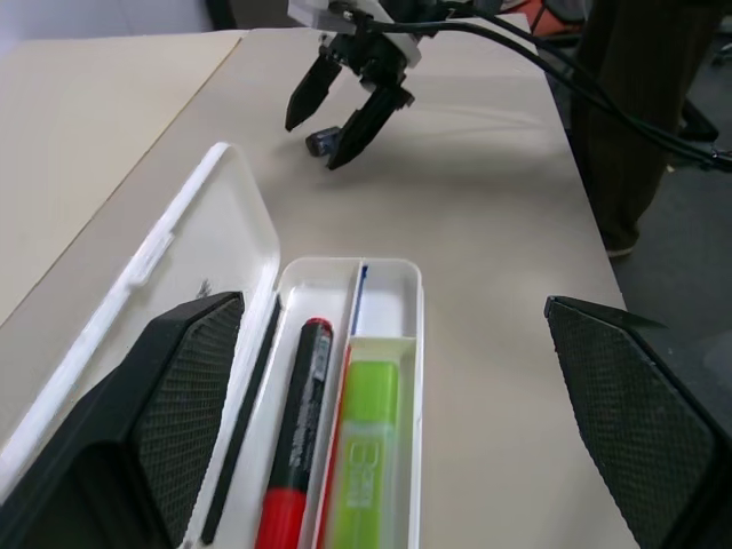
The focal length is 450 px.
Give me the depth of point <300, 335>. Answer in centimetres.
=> 25.6
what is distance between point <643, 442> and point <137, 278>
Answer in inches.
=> 5.8
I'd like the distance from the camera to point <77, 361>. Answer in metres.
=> 0.131
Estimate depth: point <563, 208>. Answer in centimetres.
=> 31.8
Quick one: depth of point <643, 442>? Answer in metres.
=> 0.068
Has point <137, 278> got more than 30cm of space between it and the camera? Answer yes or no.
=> No
